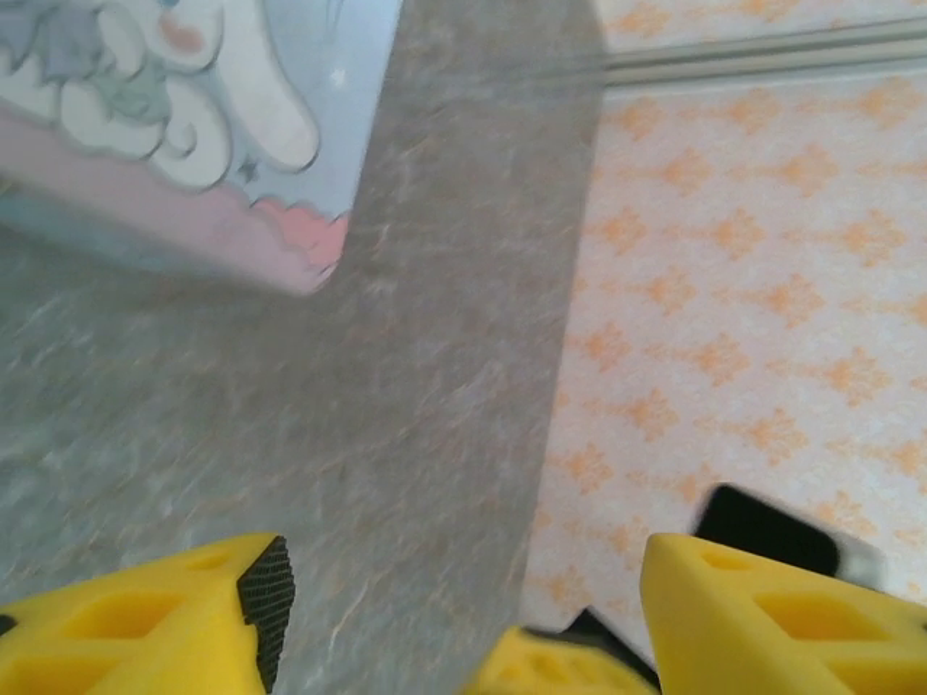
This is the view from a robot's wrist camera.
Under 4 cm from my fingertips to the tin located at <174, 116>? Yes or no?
No

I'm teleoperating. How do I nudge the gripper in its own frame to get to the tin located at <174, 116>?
Left: 5.8 cm, up: 6.5 cm, forward: 5.1 cm

